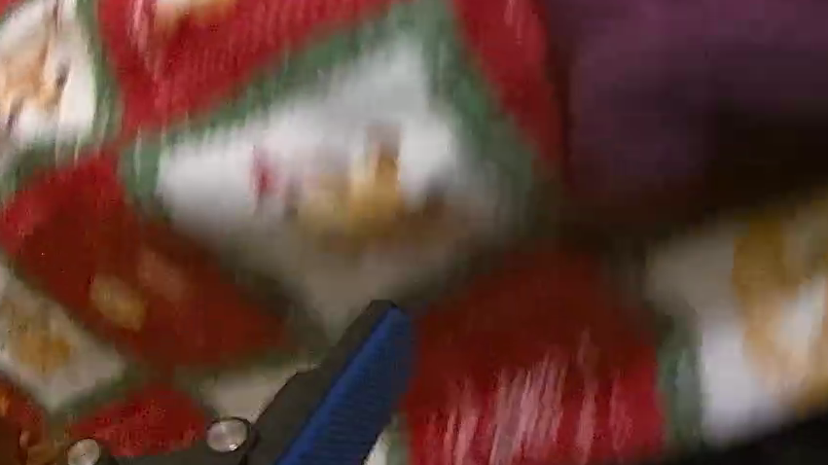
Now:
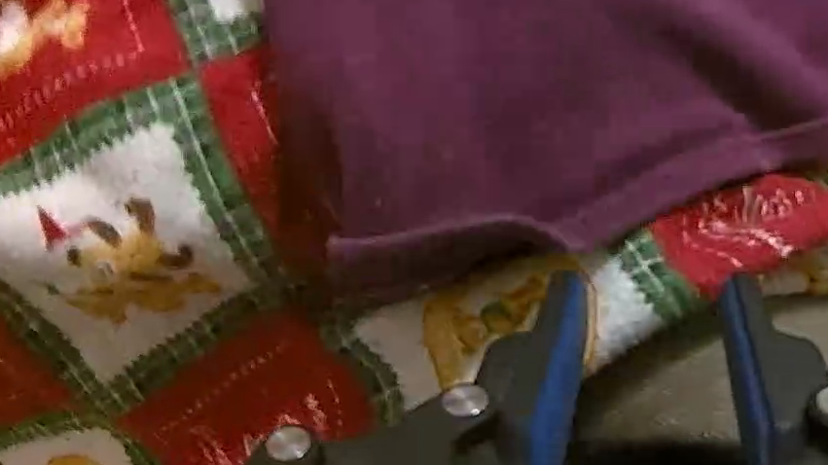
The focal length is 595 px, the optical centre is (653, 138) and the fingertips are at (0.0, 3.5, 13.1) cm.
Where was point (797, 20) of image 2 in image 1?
out of view
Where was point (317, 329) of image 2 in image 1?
[597, 260]
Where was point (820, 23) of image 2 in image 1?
out of view
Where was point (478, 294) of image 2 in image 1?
[802, 224]
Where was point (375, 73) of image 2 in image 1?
out of view
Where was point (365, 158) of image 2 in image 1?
[654, 53]
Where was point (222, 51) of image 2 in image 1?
out of view
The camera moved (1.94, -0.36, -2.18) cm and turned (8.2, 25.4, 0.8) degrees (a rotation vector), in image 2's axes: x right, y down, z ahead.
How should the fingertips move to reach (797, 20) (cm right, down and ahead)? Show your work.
Same point in image 1: out of view, so can't triangulate
Depth ~ 21.3 cm
Right of the camera ~ 5.3 cm
Down from the camera ~ -4.4 cm
From the fingertips = (right, down, depth) - fingertips = (5.3, -4.4, 21.3) - (0.0, 3.5, 13.1) = (5.3, -7.9, 8.2) cm
Between the fingers? no
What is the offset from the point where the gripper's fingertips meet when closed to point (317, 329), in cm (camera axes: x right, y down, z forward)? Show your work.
Same point in image 1: (597, 260)
Lens distortion: too large to triangulate
Depth ~ 12.8 cm
Right of the camera ~ -8.5 cm
Down from the camera ~ 4.8 cm
From the fingertips = (right, down, depth) - fingertips = (-8.5, 4.8, 12.8) - (0.0, 3.5, 13.1) = (-8.5, 1.3, -0.3) cm
Between the fingers? no
